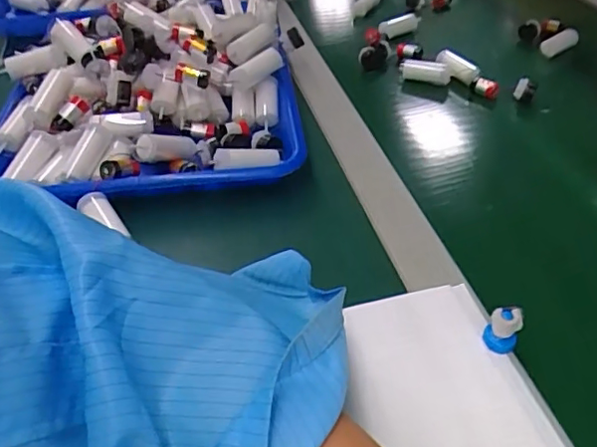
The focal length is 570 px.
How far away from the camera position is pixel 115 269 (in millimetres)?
239

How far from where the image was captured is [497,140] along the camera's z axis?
0.585m

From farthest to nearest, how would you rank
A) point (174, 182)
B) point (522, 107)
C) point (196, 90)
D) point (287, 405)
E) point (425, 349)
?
1. point (522, 107)
2. point (196, 90)
3. point (174, 182)
4. point (425, 349)
5. point (287, 405)

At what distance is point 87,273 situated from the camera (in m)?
0.231

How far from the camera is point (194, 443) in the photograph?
23.4cm

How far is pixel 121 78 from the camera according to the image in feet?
1.582

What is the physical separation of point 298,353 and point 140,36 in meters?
0.359

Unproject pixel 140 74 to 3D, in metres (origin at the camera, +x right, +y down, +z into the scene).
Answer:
(-0.130, -0.123, 0.472)

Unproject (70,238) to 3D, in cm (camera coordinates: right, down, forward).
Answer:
(-9.3, 0.6, 23.9)

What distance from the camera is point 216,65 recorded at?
50.0 cm

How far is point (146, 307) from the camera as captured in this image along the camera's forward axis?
24.3 centimetres

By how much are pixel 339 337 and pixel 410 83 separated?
0.398m

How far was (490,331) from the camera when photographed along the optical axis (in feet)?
1.107

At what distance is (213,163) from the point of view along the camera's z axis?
434mm

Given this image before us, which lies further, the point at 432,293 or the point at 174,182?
the point at 174,182

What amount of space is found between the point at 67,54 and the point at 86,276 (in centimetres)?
35.2

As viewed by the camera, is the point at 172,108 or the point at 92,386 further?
the point at 172,108

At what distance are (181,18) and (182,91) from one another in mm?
84

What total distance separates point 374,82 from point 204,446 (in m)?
0.490

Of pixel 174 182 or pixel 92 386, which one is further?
pixel 174 182

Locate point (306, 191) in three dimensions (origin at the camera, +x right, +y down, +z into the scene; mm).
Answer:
(7, -27, 475)

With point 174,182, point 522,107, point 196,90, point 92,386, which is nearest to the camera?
point 92,386

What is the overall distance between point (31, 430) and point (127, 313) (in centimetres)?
5.4
